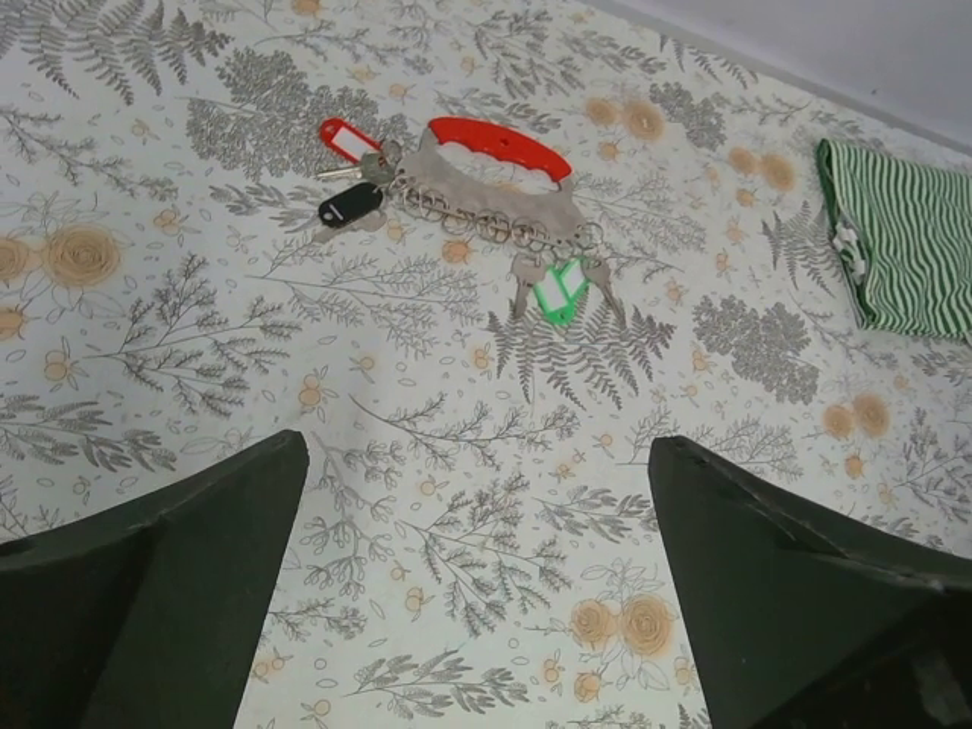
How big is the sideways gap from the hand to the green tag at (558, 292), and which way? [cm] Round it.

right: 6 cm

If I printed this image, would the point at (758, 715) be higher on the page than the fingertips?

no

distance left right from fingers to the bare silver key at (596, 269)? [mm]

right: 87 mm

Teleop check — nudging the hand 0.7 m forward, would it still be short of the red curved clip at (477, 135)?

no

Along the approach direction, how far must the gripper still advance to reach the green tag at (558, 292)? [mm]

244 mm

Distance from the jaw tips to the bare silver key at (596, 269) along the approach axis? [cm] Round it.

27 cm

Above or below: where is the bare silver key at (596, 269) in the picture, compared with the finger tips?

above

